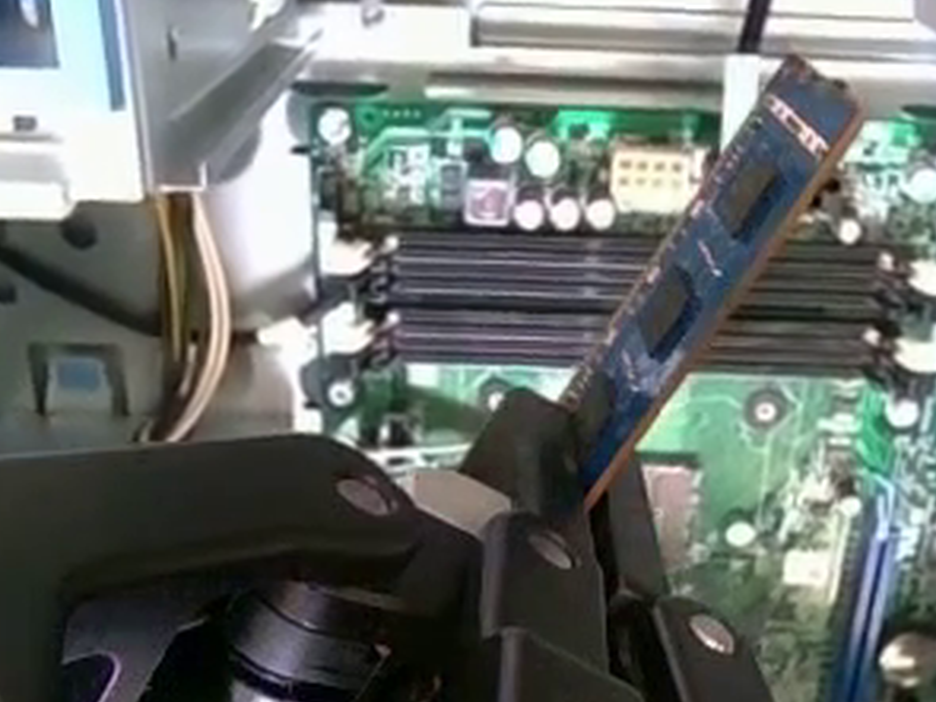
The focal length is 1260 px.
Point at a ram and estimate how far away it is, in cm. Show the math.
Position in the image: (712, 233)
Edges: (578, 468), (826, 84)
Span in pixels = √((826 - 578)² + (468 - 84)²) = 457 px
Actual span ≈ 5.0 cm
Distance from the camera = focal length × actual span / span in pixels = 1260 × 5.0 / 457 = 13.8 cm
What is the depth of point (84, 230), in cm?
33.9
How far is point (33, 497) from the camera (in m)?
0.09
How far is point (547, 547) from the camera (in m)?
0.13
